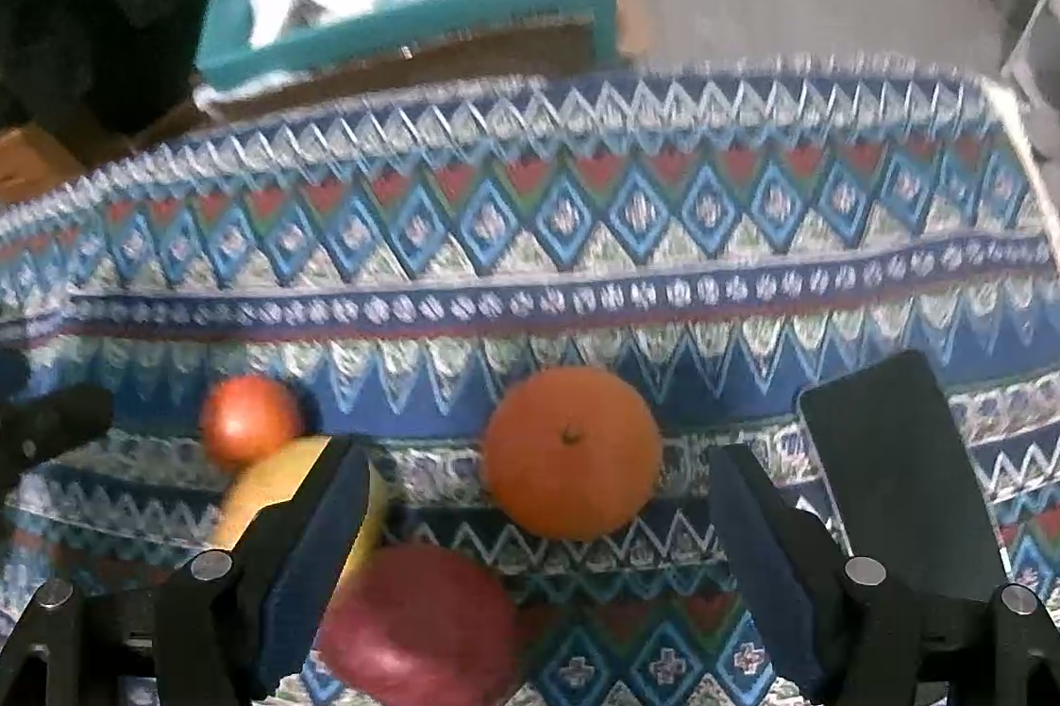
### the larger orange at (572, 450) how wide
Measure in centimeters.
6.4

### how far away is the larger orange at (572, 450) from the camera in this shot
Measure in centimeters.
19.0

### How much distance separates the camera from the yellow-green fruit at (274, 479)? Measure in centimeters.
19.0

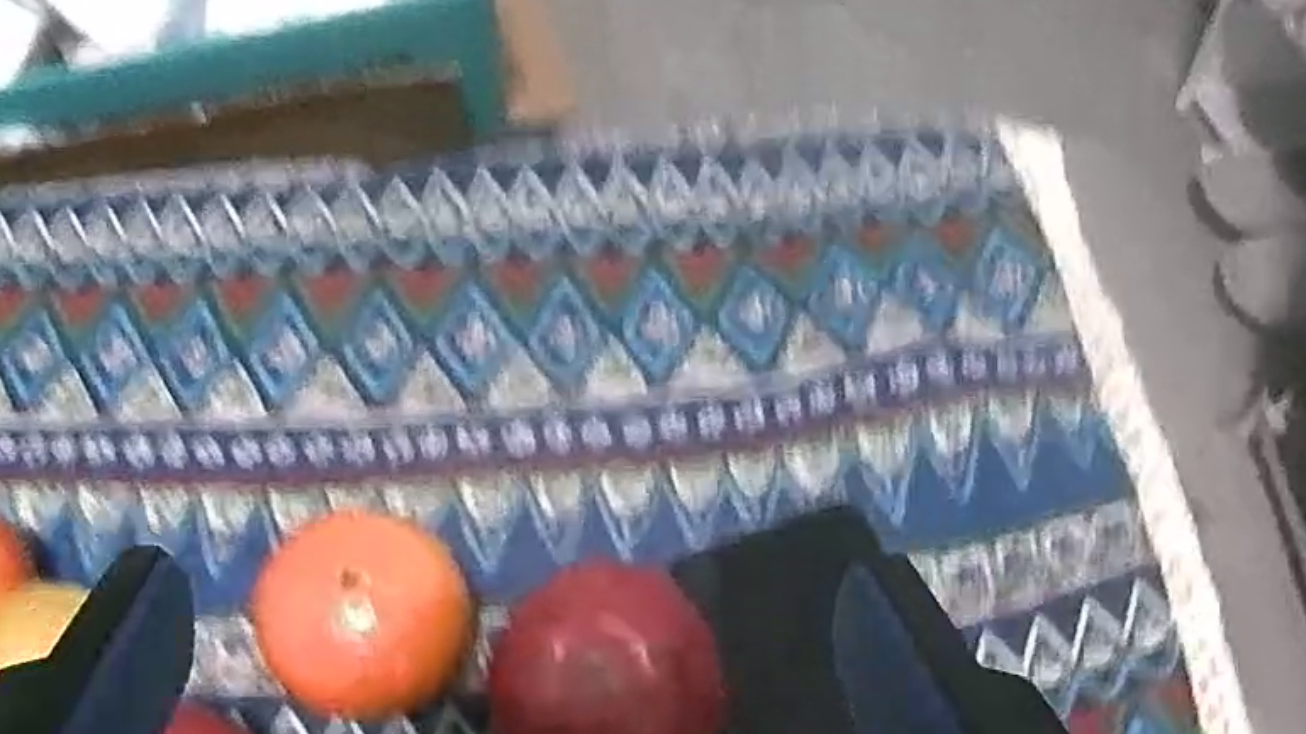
### the small orange at (362, 600) how wide
Measure in centimeters.
6.7

### how far away is the teal bin at (436, 34) from the camera in this shot
Measure in centimeters.
56.8

### How much distance separates the camera from the dark red apple at (606, 685)? Measure in centimeters.
26.5

